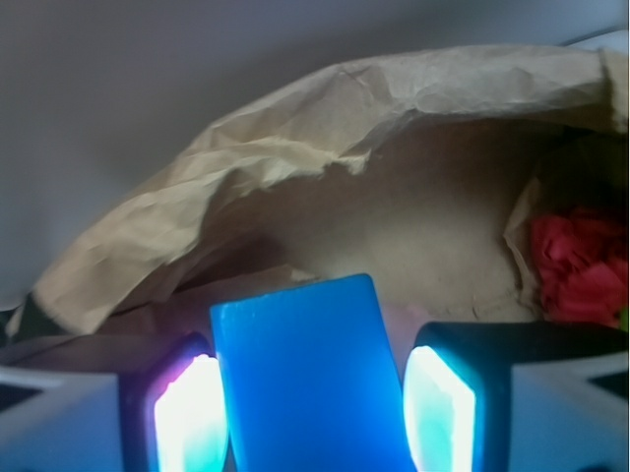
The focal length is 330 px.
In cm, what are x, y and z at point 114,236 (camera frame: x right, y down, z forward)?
(-4.9, -0.1, 8.5)

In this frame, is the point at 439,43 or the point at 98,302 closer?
the point at 98,302

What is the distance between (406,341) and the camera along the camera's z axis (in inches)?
5.70

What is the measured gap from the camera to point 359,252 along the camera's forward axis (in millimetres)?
174

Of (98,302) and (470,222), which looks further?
(470,222)

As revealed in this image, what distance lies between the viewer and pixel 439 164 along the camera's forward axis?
0.16 m

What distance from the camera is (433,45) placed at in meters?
0.18

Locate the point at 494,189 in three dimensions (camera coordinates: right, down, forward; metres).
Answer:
(0.097, -0.026, 0.158)

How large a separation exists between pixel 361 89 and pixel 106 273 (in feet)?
0.28

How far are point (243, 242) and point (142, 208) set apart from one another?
0.331ft

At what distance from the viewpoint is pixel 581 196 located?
0.14 m

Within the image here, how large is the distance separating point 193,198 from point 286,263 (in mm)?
107

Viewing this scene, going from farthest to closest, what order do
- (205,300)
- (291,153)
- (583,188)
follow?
1. (205,300)
2. (583,188)
3. (291,153)

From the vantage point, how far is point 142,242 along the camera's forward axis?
0.09 metres

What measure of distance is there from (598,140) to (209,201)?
0.17 meters

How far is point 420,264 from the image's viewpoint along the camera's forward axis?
0.542 ft

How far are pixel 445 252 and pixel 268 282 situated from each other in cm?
9.4

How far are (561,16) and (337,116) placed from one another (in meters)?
0.18

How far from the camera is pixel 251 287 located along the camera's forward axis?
0.18m

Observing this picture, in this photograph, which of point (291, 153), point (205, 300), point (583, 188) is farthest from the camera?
point (205, 300)

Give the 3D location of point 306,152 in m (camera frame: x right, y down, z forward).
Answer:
(0.002, -0.024, 0.087)

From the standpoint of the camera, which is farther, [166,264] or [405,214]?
[405,214]

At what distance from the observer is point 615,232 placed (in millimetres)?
117
